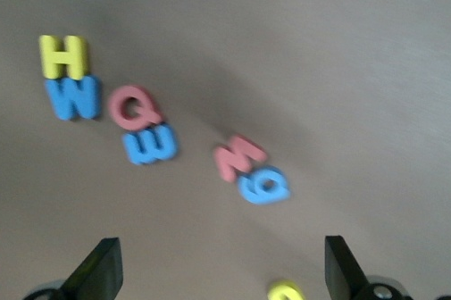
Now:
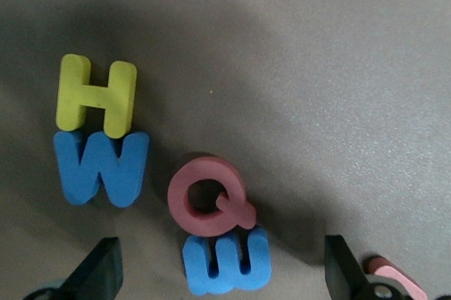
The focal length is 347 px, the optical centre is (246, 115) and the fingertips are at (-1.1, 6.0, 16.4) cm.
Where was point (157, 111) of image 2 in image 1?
[100, 61]
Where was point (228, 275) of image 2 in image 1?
[150, 151]
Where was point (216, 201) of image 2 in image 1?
[136, 109]
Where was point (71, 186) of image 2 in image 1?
[58, 109]
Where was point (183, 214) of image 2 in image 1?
[119, 118]
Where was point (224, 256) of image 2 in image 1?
[146, 140]
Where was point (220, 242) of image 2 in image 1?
[143, 132]
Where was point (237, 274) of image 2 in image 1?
[155, 150]
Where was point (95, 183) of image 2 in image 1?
[70, 106]
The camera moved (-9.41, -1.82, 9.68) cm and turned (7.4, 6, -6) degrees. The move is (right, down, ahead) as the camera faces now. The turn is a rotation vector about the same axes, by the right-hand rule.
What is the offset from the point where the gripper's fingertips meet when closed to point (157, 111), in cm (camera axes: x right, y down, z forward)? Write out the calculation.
Same point in image 1: (100, 61)
Lens distortion: small
Without the rotation = (100, 61) rotated by (-7.4, -6, 6) degrees = (62, 87)
Disparity in x = 62 - 157 = -95 px
Pixels from centre = 62 - 246 = -184 px
Depth = (focal length · move right - pixels from centre · move ahead) / disparity = (347 · (-9.41) - (-184) · 9.68) / (-95) = (-3265.27 - (-1781.12)) / (-95) = -1484.15 / (-95) = 15.6 cm
Right of the camera = (x - centre x) · depth / focal length = (157 - 246) · 15.6 / 347 = -4.0 cm
Down from the camera = (y - centre y) · depth / focal length = (111 - 115) · 15.6 / 347 = -0.2 cm
Offset = (right, down, depth) - fingertips = (-4.0, -0.2, 15.6) - (-1.1, 6.0, 16.4) = (-2.9, -6.2, -0.8) cm
Between the fingers? no
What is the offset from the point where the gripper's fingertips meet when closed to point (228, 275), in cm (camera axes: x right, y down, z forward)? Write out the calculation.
Same point in image 1: (150, 151)
Lens distortion: small
Without the rotation = (150, 151) rotated by (-7.4, -6, 6) degrees = (101, 186)
Disparity in x = 101 - 228 = -127 px
Pixels from centre = 101 - 246 = -145 px
Depth = (focal length · move right - pixels from centre · move ahead) / disparity = (347 · (-9.41) - (-145) · 9.68) / (-127) = (-3265.27 - (-1403.6)) / (-127) = -1861.67 / (-127) = 14.7 cm
Right of the camera = (x - centre x) · depth / focal length = (228 - 246) · 14.7 / 347 = -0.8 cm
Down from the camera = (y - centre y) · depth / focal length = (275 - 115) · 14.7 / 347 = 6.8 cm
Offset = (right, down, depth) - fingertips = (-0.8, 6.8, 14.7) - (-1.1, 6.0, 16.4) = (0.3, 0.8, -1.7) cm
Between the fingers? yes
